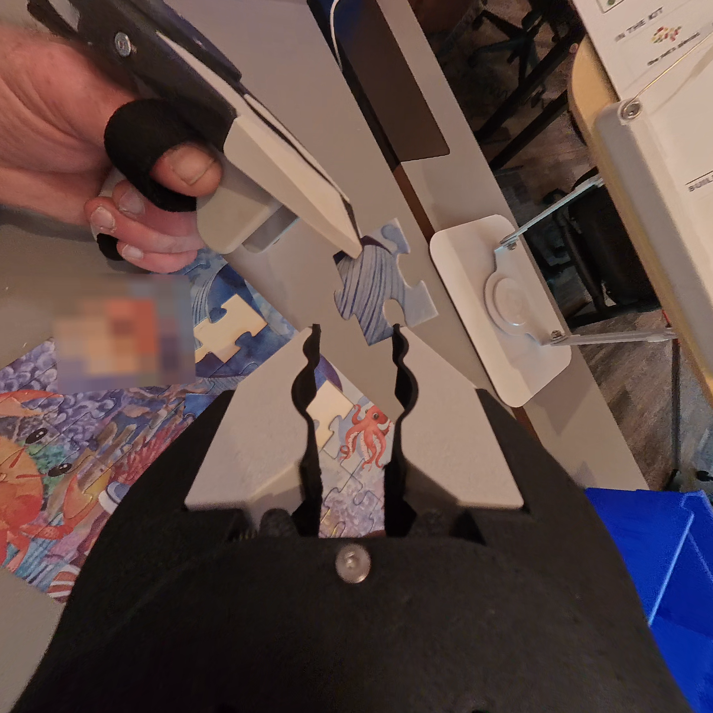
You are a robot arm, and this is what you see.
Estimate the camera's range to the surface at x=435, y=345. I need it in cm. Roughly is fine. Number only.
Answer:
32
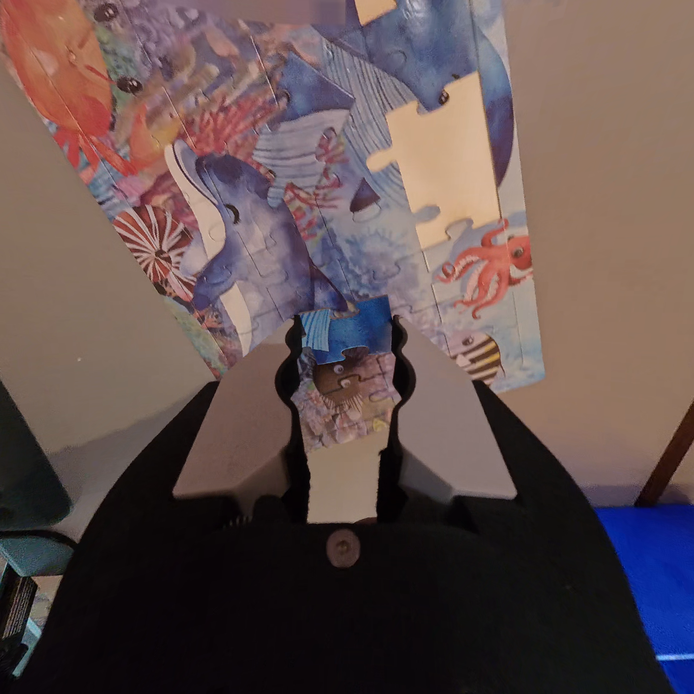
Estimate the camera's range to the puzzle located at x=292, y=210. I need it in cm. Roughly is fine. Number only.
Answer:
16
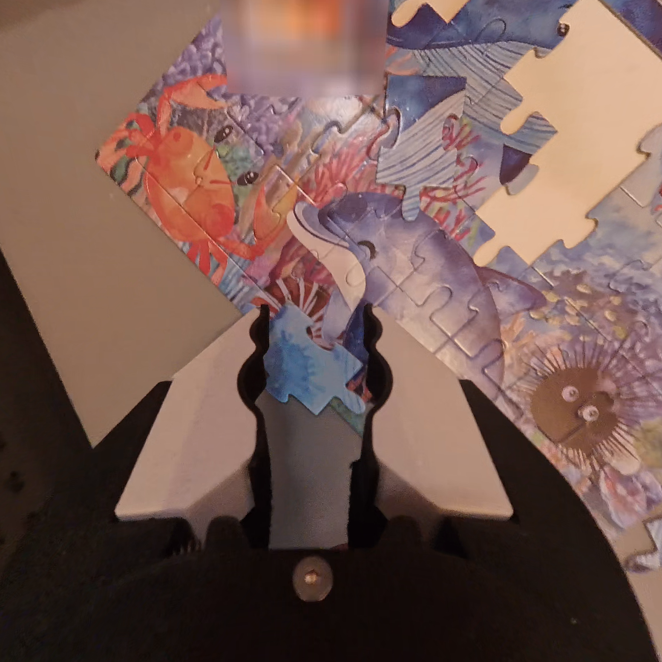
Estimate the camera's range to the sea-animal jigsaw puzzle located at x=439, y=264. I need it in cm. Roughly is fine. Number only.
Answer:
16
